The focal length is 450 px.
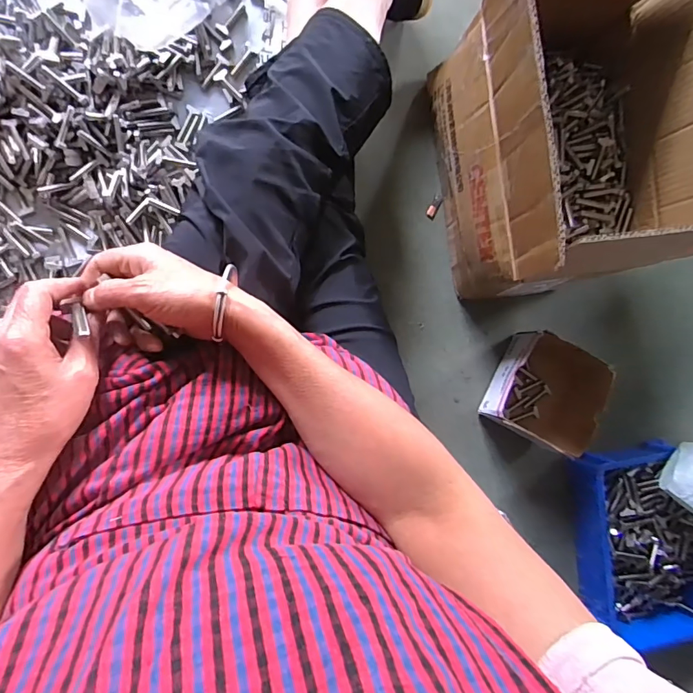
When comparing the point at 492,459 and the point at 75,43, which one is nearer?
the point at 75,43

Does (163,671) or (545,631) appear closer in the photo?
(163,671)

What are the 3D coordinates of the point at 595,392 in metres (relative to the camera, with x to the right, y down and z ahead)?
(0.371, 0.068, 0.670)

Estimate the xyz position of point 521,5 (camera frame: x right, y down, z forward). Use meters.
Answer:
(0.173, -0.338, 0.446)

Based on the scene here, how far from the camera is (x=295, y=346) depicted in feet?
1.112

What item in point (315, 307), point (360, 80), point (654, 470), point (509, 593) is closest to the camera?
point (509, 593)

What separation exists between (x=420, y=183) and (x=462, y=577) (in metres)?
0.584

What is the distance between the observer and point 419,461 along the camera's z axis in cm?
32.6

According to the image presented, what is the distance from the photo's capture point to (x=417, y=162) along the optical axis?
2.297 feet

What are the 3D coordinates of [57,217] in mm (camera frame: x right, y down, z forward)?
(-393, -175, 612)

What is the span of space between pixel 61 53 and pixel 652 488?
1.008 m

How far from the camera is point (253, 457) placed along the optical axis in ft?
1.077

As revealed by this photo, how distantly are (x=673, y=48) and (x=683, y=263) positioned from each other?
38.3 centimetres

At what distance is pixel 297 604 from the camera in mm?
189

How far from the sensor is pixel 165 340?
361 mm

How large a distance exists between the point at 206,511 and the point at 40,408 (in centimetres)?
12.9

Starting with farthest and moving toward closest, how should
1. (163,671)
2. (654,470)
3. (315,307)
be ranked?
(654,470) → (315,307) → (163,671)

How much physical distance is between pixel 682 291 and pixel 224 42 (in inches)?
34.67

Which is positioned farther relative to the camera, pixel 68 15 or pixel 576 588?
pixel 576 588

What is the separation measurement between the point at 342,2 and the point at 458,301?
42.9 centimetres

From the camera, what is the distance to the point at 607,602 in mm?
702

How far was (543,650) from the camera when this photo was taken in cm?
21.9

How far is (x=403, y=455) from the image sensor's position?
32.6cm
